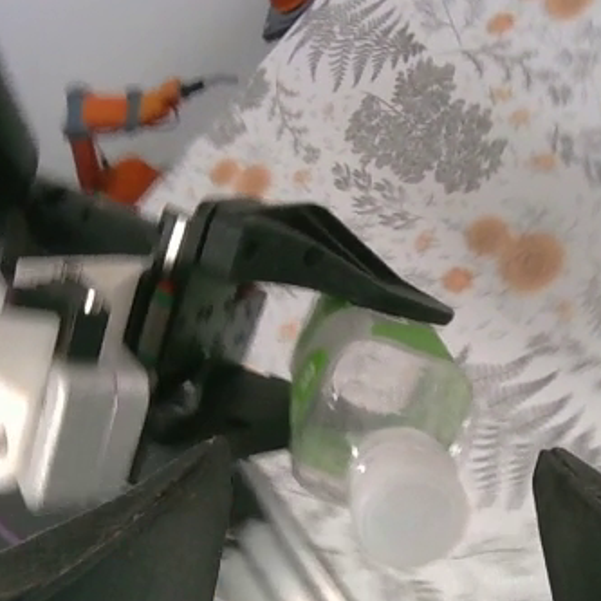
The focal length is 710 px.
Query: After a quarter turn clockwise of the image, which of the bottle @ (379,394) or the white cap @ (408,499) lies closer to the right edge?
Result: The bottle.
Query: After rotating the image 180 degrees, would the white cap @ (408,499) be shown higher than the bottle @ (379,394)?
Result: Yes.
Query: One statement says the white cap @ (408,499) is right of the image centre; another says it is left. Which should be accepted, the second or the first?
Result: The first.
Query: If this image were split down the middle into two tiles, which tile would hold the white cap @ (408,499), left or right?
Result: Right.
